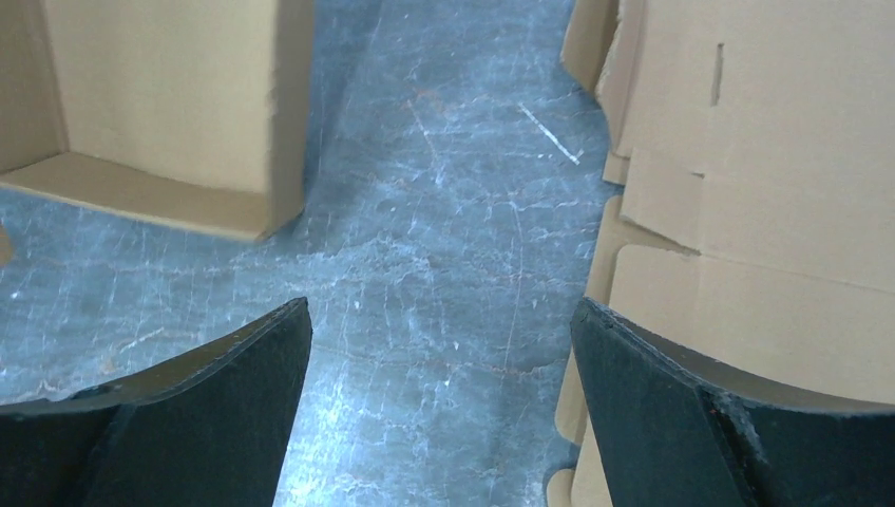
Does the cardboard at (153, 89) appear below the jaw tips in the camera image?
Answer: no
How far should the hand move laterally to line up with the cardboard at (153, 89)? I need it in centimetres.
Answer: 20 centimetres to the left
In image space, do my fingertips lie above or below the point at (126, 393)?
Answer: above
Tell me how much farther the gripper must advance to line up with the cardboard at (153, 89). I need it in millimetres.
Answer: about 206 millimetres
